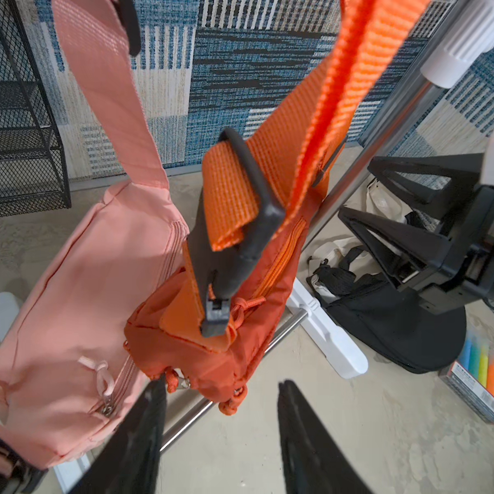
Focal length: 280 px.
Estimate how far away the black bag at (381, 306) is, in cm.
48.0
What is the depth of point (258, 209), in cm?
7.1
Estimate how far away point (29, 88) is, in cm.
38.1
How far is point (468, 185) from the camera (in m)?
0.207
